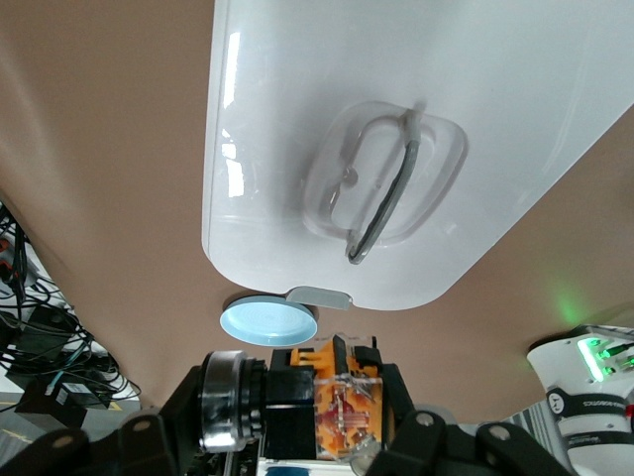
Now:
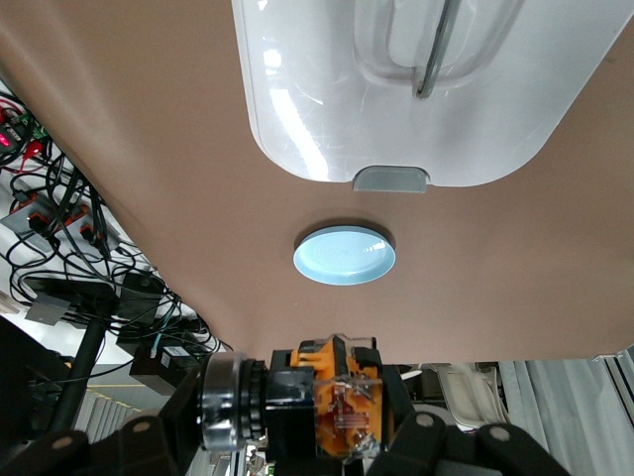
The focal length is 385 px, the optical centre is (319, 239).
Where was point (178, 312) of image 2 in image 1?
[88, 349]
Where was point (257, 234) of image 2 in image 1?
[187, 291]
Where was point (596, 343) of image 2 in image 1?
[485, 409]
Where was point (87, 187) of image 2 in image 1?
[13, 225]
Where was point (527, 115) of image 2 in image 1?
[434, 272]
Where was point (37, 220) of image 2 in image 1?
out of view
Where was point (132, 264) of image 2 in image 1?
[45, 299]
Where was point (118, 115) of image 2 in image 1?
[65, 172]
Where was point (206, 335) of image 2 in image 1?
[114, 374]
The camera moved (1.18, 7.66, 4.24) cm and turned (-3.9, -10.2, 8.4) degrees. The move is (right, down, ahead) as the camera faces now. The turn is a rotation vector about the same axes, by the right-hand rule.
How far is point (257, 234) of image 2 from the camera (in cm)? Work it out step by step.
In image 1: (187, 291)
Lens distortion: small
Corrected for the turn = (187, 291) rotated by (3.9, 10.2, -8.4) degrees = (267, 276)
Shift in y = 276 - 234 = 42 px
Pixels from centre = 276 - 239 = 37 px
Depth = (focal length × move down - pixels from centre × move ahead) / shift = (385 × 7.66 - 37 × 4.24) / 42 = (2949.1 - 156.88) / 42 = 2792.22 / 42 = 66.5 cm
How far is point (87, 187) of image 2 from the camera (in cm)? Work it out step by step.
In image 1: (13, 225)
Lens distortion: small
Corrected for the turn = (13, 225) rotated by (3.9, 10.2, -8.4) degrees = (111, 237)
Shift in y = 237 - 187 = 50 px
Pixels from centre = 237 - 239 = -2 px
Depth = (focal length × move down - pixels from centre × move ahead) / shift = (385 × 7.66 - (-2) × 4.24) / 50 = (2949.1 - (-8.48)) / 50 = 2957.58 / 50 = 59.2 cm
